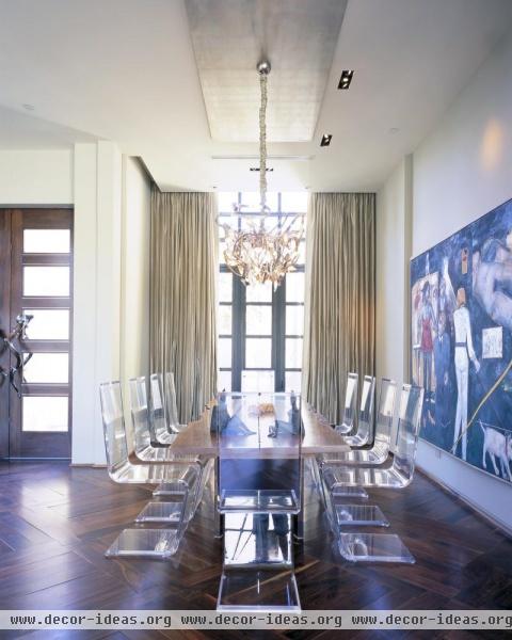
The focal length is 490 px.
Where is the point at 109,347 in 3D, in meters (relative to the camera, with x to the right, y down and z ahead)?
(-1.58, 0.29, 5.33)

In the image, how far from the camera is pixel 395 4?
10.3 feet

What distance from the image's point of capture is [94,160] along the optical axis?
5461 millimetres

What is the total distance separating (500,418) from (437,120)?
9.50 ft

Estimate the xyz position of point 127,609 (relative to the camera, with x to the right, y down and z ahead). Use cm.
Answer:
(-62, 139, 238)

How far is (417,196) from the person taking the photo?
5438 mm

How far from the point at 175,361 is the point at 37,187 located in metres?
2.91

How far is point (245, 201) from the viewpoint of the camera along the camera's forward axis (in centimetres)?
759

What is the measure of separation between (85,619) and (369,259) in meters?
5.81

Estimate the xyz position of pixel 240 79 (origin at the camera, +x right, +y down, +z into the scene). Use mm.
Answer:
(-125, -1943, 3996)

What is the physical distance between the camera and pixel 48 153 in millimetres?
5609

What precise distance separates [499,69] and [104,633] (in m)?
4.24

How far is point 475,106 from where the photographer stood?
13.1ft

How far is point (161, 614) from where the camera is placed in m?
2.33

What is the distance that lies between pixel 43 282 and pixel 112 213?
1.17 m

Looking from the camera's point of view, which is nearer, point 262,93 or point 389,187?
point 262,93

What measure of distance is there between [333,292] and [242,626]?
531 centimetres

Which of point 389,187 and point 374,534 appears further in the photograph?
point 389,187

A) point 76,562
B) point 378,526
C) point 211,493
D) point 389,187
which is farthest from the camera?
point 389,187

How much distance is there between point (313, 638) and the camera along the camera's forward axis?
84.9 inches

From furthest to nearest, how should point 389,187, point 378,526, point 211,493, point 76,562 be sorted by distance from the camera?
point 389,187 → point 211,493 → point 378,526 → point 76,562

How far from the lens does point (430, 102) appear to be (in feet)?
14.5
